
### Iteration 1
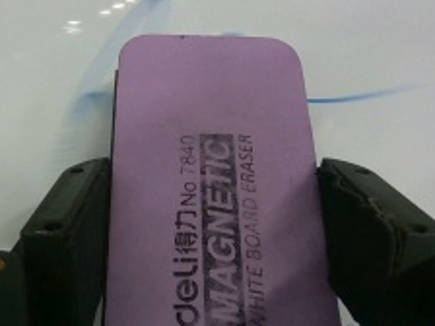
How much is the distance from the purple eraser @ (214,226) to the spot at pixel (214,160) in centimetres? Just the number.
1.5
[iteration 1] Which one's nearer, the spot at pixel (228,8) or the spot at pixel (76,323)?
spot at pixel (76,323)
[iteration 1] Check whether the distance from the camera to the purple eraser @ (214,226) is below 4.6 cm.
nope

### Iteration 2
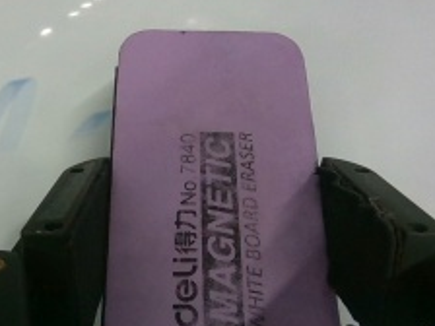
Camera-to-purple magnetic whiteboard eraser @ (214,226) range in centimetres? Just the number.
8.6
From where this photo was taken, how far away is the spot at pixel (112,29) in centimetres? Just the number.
15.4
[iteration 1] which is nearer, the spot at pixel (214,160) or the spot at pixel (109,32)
spot at pixel (214,160)
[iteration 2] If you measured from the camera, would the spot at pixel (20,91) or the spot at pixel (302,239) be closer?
spot at pixel (302,239)

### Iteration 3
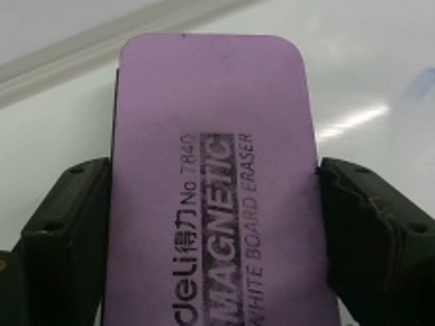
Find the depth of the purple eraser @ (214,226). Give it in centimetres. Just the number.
8.7

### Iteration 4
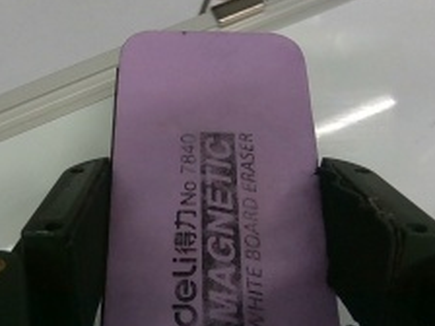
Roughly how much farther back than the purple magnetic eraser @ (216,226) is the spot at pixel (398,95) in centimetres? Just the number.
5.9
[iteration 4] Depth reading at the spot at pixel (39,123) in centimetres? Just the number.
14.1
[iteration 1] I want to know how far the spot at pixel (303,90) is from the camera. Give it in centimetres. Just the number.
10.4
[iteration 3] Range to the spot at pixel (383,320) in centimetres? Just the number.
7.2
